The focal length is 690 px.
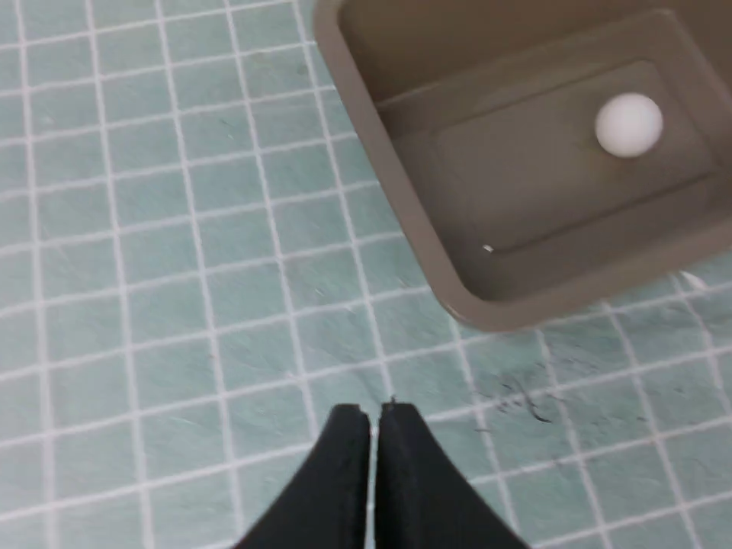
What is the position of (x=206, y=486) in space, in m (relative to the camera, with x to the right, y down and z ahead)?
(-0.087, 0.115, 0.372)

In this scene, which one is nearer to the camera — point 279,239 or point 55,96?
point 279,239

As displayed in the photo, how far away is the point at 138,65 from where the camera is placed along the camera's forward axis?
0.479m

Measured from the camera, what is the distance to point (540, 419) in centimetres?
39.8

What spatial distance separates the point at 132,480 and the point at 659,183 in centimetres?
37.5

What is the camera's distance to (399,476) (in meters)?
0.090

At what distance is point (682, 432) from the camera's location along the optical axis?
0.399 meters

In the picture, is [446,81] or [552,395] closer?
[552,395]

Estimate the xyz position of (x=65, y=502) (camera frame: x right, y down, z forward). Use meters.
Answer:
(-0.159, 0.121, 0.364)

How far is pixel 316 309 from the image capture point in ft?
1.366

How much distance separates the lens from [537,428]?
396 millimetres

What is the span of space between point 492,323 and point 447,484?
0.239 m

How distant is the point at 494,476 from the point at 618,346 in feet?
0.362

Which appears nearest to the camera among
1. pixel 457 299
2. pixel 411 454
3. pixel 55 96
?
pixel 411 454

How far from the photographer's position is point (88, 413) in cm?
38.4

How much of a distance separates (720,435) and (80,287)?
1.265 ft

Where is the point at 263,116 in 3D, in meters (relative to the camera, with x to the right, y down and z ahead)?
(-0.070, -0.108, 0.469)

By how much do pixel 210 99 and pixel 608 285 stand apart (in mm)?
291

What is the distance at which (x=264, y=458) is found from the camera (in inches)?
14.94

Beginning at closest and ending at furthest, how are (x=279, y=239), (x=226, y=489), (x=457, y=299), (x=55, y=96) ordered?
(x=457, y=299)
(x=226, y=489)
(x=279, y=239)
(x=55, y=96)

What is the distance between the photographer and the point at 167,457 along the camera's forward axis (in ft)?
1.235

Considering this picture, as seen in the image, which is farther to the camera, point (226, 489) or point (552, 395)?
point (552, 395)

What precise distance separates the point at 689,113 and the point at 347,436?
0.467 m
